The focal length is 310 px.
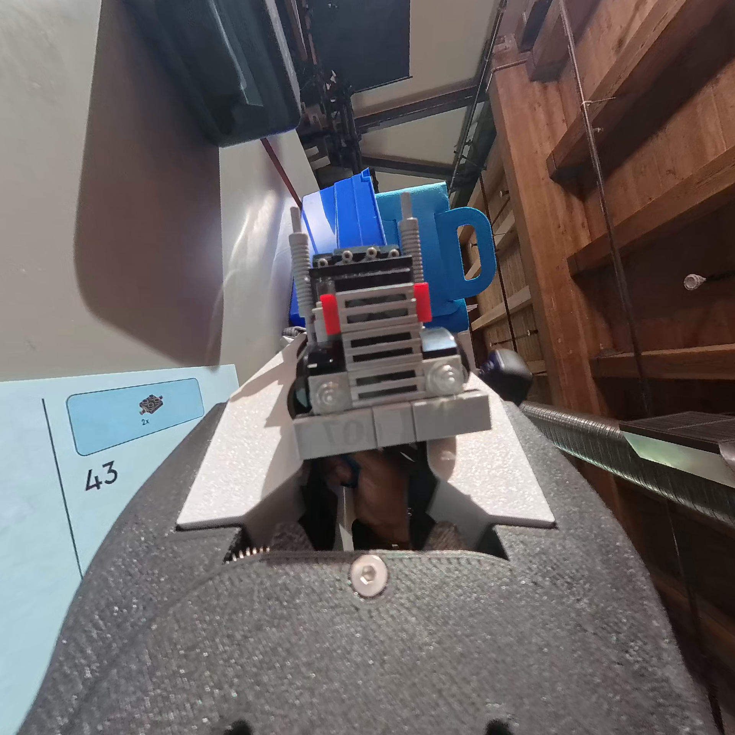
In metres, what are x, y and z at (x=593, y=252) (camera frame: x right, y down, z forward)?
(2.364, -1.199, 3.226)

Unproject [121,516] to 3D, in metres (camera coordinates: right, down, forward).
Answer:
(-0.050, 0.031, 0.063)

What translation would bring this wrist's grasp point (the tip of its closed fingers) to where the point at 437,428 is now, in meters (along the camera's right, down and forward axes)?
(0.016, 0.031, -0.079)

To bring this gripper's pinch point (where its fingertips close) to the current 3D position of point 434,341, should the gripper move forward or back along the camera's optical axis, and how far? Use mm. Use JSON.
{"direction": "back", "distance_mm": 72}

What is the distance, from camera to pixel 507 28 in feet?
12.311

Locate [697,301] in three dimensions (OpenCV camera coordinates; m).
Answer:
(2.739, -0.552, 2.561)

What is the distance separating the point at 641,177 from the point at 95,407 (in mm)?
4163

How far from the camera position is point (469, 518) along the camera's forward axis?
6.5cm

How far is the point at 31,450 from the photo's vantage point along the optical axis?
7.2 cm

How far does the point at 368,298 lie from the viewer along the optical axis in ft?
0.255

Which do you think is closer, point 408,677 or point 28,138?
point 408,677

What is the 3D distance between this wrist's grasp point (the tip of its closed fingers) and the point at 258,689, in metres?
0.127

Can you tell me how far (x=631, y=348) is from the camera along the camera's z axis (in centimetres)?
341.0

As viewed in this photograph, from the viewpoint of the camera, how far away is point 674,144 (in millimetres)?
2493

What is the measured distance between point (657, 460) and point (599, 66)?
3.789 meters

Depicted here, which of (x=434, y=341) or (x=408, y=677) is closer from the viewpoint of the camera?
(x=408, y=677)

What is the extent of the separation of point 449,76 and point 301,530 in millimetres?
5798

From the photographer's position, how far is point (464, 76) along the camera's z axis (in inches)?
165.67

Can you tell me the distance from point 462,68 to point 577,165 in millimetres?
2068

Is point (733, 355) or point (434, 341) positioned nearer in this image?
point (434, 341)

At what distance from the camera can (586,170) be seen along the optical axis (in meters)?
3.552

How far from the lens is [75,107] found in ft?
0.335

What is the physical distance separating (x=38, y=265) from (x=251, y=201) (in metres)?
0.195

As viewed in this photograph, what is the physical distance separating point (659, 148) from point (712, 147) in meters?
0.477

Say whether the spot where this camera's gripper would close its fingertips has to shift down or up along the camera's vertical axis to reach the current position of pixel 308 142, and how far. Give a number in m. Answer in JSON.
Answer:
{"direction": "up", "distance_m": 2.587}

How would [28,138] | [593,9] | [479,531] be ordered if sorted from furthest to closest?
[593,9]
[28,138]
[479,531]

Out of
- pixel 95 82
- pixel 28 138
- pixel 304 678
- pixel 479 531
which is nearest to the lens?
pixel 304 678
